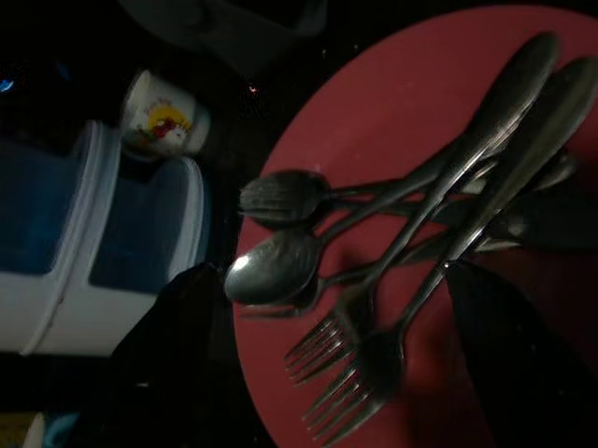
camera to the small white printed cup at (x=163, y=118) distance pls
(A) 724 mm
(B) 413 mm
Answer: (B) 413 mm
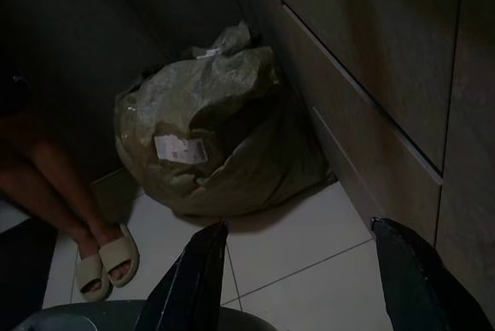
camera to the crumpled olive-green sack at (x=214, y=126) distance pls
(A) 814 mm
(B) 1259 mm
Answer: (A) 814 mm
